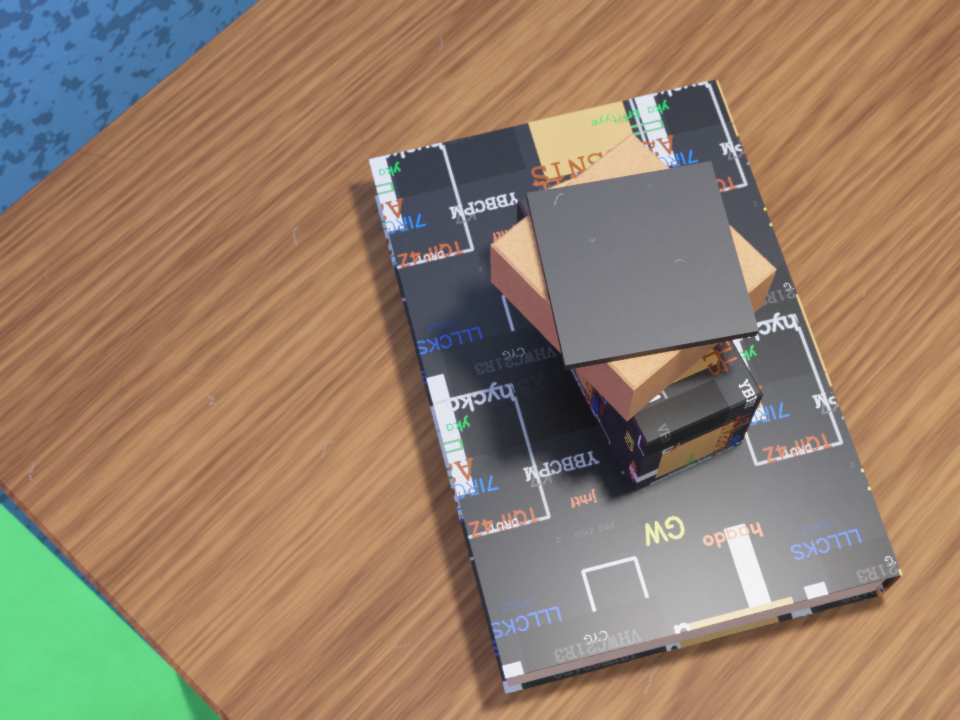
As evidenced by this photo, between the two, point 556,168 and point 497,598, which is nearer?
point 497,598

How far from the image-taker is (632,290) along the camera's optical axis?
444 millimetres

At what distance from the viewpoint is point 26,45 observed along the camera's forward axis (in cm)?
63.1

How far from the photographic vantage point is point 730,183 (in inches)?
21.52

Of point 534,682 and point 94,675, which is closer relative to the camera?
point 534,682

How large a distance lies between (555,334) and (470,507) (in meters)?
0.074

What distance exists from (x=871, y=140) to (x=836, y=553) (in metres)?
0.177

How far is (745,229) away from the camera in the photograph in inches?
21.24

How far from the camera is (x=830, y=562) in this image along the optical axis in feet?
1.618

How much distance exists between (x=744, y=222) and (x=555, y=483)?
11.9cm

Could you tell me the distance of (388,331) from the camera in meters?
0.558

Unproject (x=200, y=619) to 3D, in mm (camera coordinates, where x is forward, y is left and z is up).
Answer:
(518, 95, -89)

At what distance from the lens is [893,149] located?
0.584 m

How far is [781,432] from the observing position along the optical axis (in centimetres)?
51.0

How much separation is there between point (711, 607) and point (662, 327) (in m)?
0.104

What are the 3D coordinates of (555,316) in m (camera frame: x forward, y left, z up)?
(0.441, -0.022, 0.013)

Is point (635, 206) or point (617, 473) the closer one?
point (635, 206)
